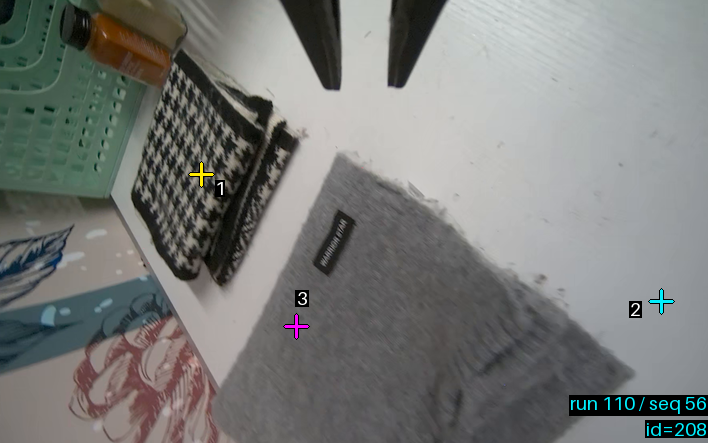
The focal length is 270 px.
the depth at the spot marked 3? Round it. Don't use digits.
Nine inches
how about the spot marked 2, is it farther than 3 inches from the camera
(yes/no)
Yes
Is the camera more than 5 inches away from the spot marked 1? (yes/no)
Yes
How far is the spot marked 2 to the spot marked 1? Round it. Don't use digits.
Fifteen inches
